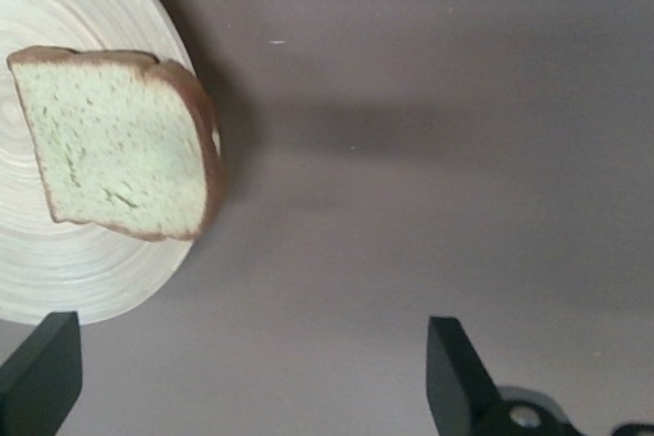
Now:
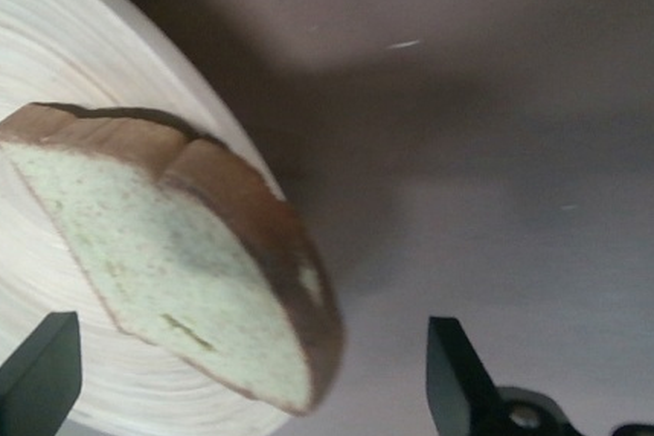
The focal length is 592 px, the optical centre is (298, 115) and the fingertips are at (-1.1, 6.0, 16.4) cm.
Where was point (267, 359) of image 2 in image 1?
[180, 196]
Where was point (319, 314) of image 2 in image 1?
[218, 161]
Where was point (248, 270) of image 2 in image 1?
[187, 126]
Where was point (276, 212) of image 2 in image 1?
[205, 99]
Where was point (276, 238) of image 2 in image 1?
[204, 112]
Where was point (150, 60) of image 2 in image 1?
[148, 13]
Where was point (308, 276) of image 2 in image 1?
[216, 137]
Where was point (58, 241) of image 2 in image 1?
[15, 157]
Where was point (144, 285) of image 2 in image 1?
[98, 164]
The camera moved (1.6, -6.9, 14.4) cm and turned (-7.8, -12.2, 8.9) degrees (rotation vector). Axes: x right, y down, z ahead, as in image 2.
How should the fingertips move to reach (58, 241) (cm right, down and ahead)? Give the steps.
In image 1: (15, 157)
Lens distortion: small
Corrected for the turn = (15, 157) rotated by (7.8, 12.2, -8.9) degrees = (161, 107)
Disparity in y = 107 − 241 = -134 px
Pixels from centre = 107 − 115 = -8 px
Depth = (focal length × move down − pixels from centre × move ahead) ÷ disparity = (592 × (-6.9) − (-8) × 14.4) ÷ (-134) = (-4084.8 − (-115.2)) ÷ (-134) = -3969.6 ÷ (-134) = 29.6 cm
Right of the camera = (x − centre x) × depth ÷ focal length = (58 − 298) × 29.6 ÷ 592 = -12.0 cm
Down from the camera = (y − centre y) × depth ÷ focal length = (241 − 115) × 29.6 ÷ 592 = 6.3 cm
Offset = (right, down, depth) − fingertips = (-12.0, 6.3, 29.6) − (-1.1, 6.0, 16.4) = (-10.9, 0.3, 13.2) cm
Would the fingertips close on that exact spot? no
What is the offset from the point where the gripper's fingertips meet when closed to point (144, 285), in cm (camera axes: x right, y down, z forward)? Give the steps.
In image 1: (98, 164)
Lens distortion: small
Corrected for the turn = (98, 164) rotated by (7.8, 12.2, -8.9) degrees = (234, 102)
Disparity in y = 102 − 285 = -183 px
Pixels from centre = 102 − 115 = -13 px
Depth = (focal length × move down − pixels from centre × move ahead) ÷ disparity = (592 × (-6.9) − (-13) × 14.4) ÷ (-183) = (-4084.8 − (-187.2)) ÷ (-183) = -3897.6 ÷ (-183) = 21.3 cm
Right of the camera = (x − centre x) × depth ÷ focal length = (144 − 298) × 21.3 ÷ 592 = -5.5 cm
Down from the camera = (y − centre y) × depth ÷ focal length = (285 − 115) × 21.3 ÷ 592 = 6.1 cm
Offset = (right, down, depth) − fingertips = (-5.5, 6.1, 21.3) − (-1.1, 6.0, 16.4) = (-4.4, 0.1, 4.9) cm
Would the fingertips close on that exact spot? no
